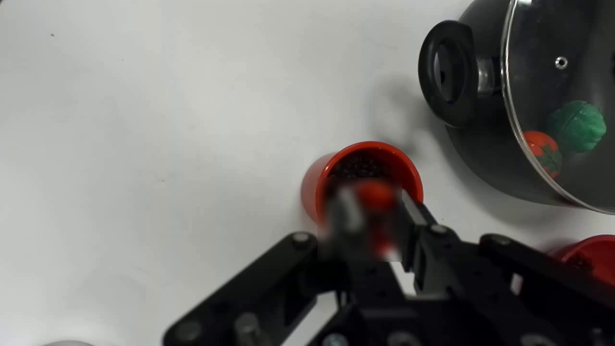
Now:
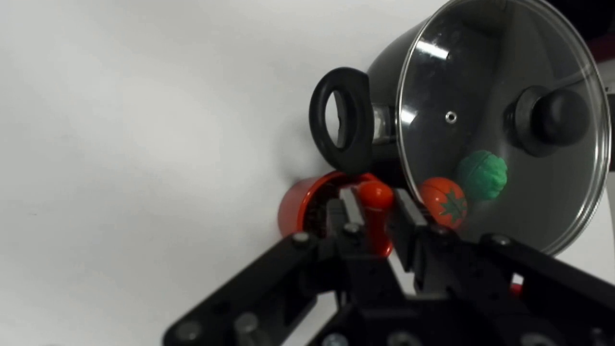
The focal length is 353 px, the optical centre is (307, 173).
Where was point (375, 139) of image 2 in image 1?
[479, 91]
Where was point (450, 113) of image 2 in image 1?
[560, 59]
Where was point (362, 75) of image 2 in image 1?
[466, 27]
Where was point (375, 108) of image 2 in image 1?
[479, 60]
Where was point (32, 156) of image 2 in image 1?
[157, 130]
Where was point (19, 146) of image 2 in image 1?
[145, 122]
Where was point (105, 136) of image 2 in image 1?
[214, 108]
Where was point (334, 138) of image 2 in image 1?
[421, 98]
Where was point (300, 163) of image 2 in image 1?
[389, 124]
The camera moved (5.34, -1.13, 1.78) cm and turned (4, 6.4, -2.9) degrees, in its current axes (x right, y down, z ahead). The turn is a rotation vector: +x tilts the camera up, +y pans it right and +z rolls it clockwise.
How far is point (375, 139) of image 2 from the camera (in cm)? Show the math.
Same point in image 1: (479, 91)
Lens distortion: small
Corrected for the turn = (479, 91) rotated by (-4, -6.4, 2.9) degrees = (434, 127)
Parallax in x = 434 − 375 = 59 px
Pixels from centre = 434 − 307 = 127 px
Depth = (focal length × move right − pixels from centre × move ahead) ÷ parallax = (353 × 5.34 − 127 × 1.78) ÷ 59 = (1885.02 − 226.06) ÷ 59 = 1658.96 ÷ 59 = 28.1 cm
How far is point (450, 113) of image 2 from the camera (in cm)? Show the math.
Same point in image 1: (560, 59)
Lens distortion: small
Corrected for the turn = (560, 59) rotated by (-4, -6.4, 2.9) degrees = (505, 103)
Parallax in x = 505 − 450 = 55 px
Pixels from centre = 505 − 307 = 198 px
Depth = (focal length × move right − pixels from centre × move ahead) ÷ parallax = (353 × 5.34 − 198 × 1.78) ÷ 55 = (1885.02 − 352.44) ÷ 55 = 1532.58 ÷ 55 = 27.9 cm
